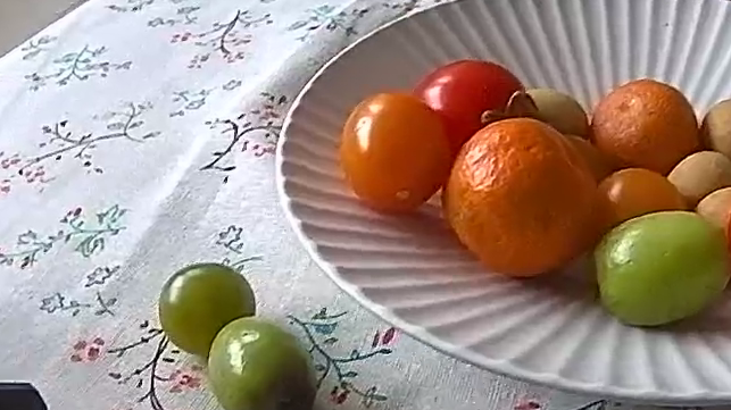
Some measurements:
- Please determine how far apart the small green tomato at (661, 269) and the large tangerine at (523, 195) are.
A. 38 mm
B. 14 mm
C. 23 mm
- A
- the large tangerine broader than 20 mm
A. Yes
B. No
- A
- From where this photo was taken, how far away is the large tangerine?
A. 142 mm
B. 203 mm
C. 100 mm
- B
